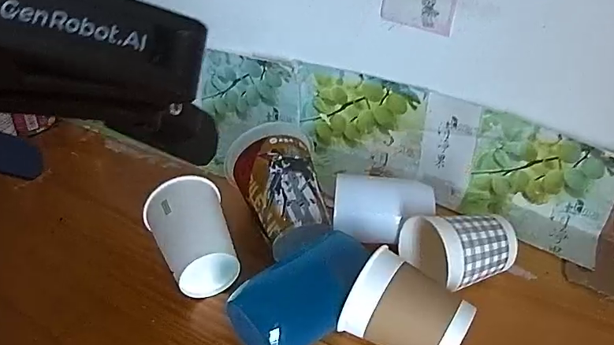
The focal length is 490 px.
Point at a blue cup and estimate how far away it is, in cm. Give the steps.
Location: (290, 306)
Endpoints: (239, 337), (366, 260)
Span in the image = sqrt((366 - 239)^2 + (337 - 260)^2) = 149 px
Physical span ≈ 10.8 cm
Distance from the camera = focal length * physical span / span in the image = 490 * 10.8 / 149 = 35.5 cm
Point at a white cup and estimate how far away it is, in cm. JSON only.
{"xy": [184, 217], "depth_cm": 38.0}
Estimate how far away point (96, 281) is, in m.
0.399
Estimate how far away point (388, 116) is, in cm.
51.9
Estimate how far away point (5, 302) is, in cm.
36.8
